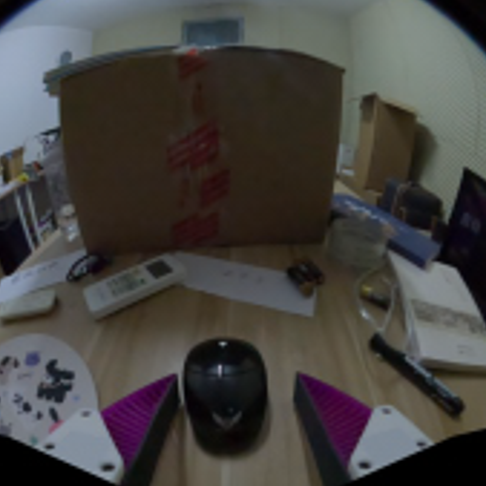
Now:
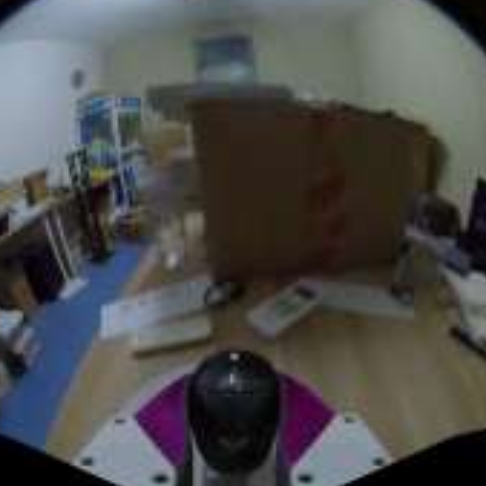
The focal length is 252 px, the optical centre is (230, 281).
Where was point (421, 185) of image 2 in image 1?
[403, 174]
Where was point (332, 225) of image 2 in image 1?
[208, 188]
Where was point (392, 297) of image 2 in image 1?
[288, 282]
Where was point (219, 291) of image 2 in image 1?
[84, 264]
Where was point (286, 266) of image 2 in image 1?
[157, 237]
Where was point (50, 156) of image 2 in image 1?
[28, 134]
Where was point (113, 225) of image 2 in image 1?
hidden
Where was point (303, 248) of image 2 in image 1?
[174, 217]
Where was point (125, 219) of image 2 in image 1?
hidden
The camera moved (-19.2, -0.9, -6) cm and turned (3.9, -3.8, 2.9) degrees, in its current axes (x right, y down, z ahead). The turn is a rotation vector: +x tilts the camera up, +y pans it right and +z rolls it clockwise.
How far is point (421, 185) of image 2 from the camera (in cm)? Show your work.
Match in image 1: (403, 174)
Lens distortion: too large to triangulate
Depth by eye ≈ 154.5 cm
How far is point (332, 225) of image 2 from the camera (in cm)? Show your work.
Match in image 1: (208, 188)
Lens distortion: too large to triangulate
Depth by eye ≈ 41.0 cm
